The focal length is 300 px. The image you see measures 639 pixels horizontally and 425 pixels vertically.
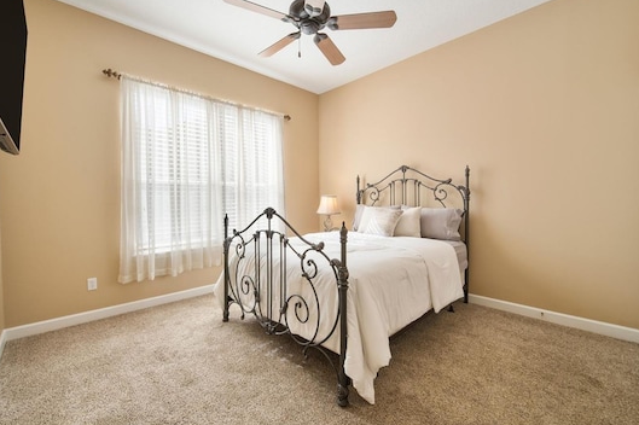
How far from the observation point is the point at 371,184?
171 inches

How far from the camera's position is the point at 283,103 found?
14.8 ft

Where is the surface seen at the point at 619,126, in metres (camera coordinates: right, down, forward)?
(2.44, -0.70, 2.44)

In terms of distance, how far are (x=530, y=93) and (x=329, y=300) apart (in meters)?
2.78

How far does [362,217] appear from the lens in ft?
12.3

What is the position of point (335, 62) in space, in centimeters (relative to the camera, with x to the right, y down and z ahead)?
(15, -141, 279)

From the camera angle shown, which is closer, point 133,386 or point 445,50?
point 133,386

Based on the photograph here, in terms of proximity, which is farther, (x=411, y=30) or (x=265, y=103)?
(x=265, y=103)

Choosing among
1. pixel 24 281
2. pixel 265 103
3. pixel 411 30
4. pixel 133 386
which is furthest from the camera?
pixel 265 103

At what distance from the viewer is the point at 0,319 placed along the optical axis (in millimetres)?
2389

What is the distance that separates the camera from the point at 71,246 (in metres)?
2.80

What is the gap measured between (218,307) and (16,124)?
7.58ft

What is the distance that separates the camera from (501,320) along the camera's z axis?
286 centimetres

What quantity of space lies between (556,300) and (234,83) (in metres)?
4.28

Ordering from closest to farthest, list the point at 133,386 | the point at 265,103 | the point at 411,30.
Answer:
the point at 133,386 < the point at 411,30 < the point at 265,103

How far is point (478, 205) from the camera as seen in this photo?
10.8ft

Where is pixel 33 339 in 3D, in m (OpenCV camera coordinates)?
(-2.37, 1.05, 2.52)

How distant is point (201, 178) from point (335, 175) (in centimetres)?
209

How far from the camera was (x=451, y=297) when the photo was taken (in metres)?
2.71

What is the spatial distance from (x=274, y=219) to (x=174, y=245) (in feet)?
4.56

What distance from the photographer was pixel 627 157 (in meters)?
2.41

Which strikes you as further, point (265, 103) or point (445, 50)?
point (265, 103)

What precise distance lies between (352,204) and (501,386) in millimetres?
3081
